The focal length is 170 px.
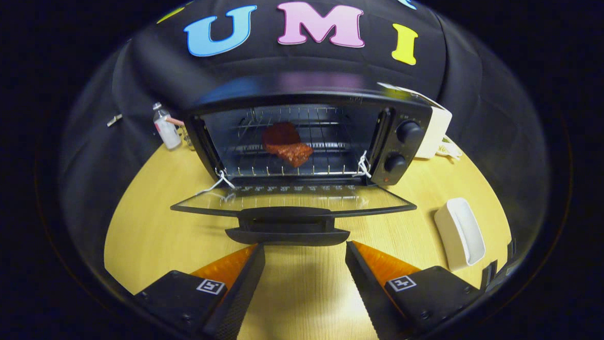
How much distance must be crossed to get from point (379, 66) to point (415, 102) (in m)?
0.620

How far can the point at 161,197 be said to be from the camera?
0.295 meters

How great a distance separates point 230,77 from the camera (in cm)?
54.3

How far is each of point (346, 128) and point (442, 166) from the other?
0.295 meters

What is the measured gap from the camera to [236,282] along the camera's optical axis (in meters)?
0.074

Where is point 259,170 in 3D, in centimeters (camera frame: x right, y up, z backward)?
(-8.0, -0.1, -31.2)

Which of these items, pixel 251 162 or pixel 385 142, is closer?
pixel 385 142

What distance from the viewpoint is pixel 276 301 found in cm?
15.4

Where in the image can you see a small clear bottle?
(166,127)

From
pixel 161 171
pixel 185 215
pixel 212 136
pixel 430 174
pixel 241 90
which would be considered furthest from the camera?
pixel 161 171

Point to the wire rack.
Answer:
[324, 140]

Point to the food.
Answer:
[288, 145]

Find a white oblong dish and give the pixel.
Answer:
(460, 232)

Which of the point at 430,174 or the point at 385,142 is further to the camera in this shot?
the point at 430,174

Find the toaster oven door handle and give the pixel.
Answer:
(288, 228)

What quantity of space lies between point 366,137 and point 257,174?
20.4 cm

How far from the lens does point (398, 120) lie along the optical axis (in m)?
0.182

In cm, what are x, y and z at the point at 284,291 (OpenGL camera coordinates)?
(-2.4, -18.5, -16.7)

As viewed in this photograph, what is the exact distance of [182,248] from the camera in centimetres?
20.7

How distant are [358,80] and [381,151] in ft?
0.488

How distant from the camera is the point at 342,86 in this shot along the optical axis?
195 millimetres

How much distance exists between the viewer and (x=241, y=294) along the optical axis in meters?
0.067
